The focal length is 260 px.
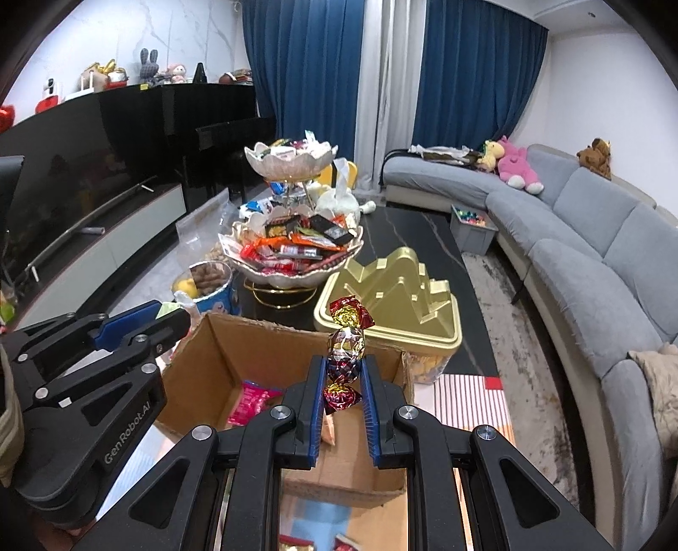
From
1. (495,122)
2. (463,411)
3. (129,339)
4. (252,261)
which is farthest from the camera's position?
(495,122)

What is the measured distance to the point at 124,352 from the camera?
3.30 inches

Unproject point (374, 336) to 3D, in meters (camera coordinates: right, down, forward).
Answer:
(0.040, 0.056, 0.327)

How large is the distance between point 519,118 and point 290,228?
275.7 cm

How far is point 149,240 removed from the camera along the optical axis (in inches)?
47.07

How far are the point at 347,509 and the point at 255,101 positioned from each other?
9.989 feet

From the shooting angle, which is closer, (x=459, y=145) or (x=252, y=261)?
(x=252, y=261)

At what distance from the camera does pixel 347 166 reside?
0.673 meters

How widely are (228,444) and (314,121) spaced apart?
2.610 meters

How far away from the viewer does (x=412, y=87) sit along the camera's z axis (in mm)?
1806

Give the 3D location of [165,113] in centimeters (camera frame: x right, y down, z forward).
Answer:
(-114.0, -114.7, 108.6)

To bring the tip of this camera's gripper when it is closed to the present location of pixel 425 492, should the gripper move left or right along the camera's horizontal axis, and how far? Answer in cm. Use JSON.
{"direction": "right", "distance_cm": 1.7}

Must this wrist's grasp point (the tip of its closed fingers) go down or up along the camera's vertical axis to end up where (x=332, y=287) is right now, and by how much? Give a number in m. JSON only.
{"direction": "up", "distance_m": 0.044}

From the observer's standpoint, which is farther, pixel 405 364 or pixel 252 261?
pixel 252 261

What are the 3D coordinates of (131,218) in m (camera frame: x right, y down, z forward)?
(-1.119, -0.388, 1.003)

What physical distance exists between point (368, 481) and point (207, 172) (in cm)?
203.0

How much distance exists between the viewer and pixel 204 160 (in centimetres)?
150.5

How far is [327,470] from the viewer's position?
10.79 inches

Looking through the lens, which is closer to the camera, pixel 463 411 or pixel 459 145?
pixel 463 411

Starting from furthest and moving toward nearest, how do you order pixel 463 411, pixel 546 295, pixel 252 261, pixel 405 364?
pixel 546 295 > pixel 252 261 > pixel 463 411 > pixel 405 364

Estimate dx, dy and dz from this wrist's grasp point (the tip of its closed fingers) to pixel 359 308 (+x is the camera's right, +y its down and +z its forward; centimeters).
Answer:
(0.8, -2.8, 0.9)

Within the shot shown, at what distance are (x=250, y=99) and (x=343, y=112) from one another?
0.978 metres

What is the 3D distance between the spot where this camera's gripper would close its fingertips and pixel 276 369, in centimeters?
21.1

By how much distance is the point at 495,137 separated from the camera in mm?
1884

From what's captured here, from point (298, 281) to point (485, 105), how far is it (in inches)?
102.78

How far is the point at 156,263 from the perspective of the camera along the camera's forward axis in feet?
4.339

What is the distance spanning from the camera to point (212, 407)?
0.972ft
